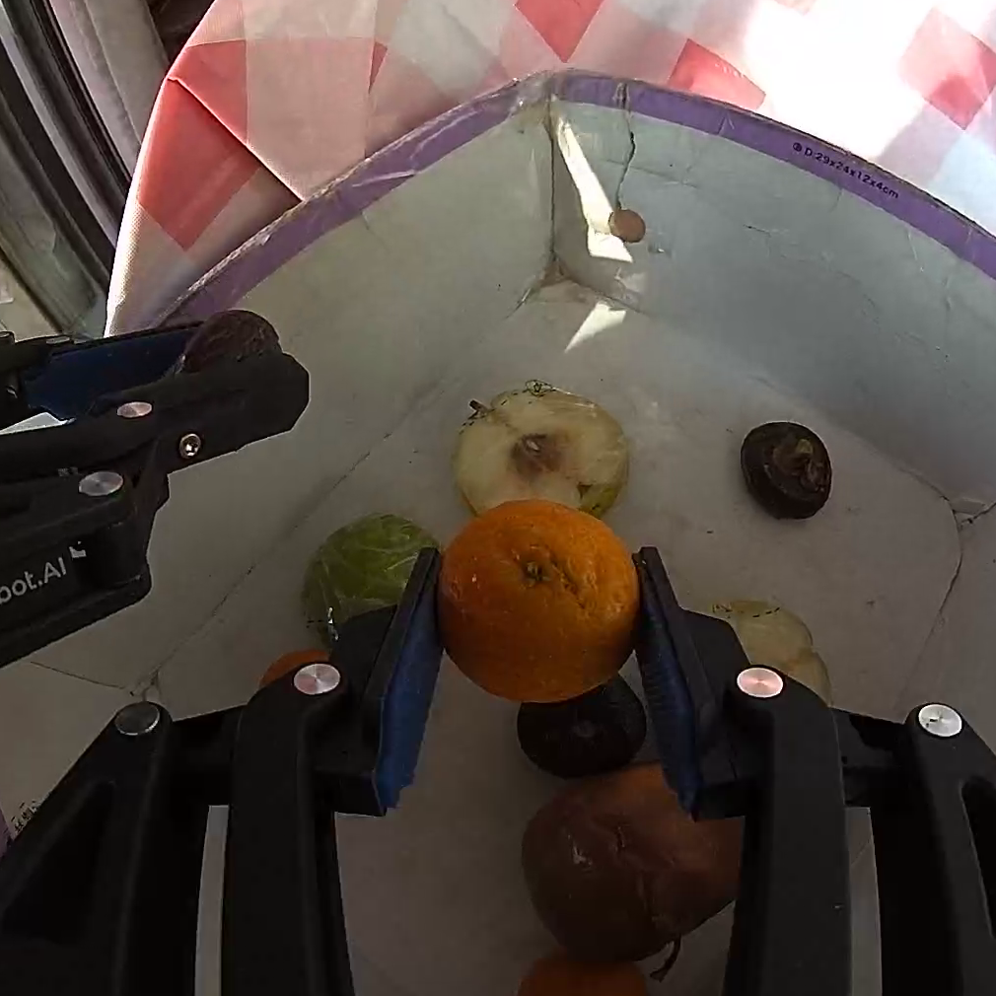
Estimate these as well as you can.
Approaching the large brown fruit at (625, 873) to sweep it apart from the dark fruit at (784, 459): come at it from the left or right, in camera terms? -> Right.
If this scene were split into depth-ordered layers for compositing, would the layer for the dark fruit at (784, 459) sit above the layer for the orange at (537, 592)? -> No.
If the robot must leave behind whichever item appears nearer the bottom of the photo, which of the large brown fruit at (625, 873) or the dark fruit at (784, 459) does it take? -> The dark fruit.
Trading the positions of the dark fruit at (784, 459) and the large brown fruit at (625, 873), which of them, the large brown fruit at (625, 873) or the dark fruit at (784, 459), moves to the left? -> The dark fruit.
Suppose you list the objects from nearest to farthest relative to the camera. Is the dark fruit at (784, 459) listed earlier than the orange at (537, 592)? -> No.
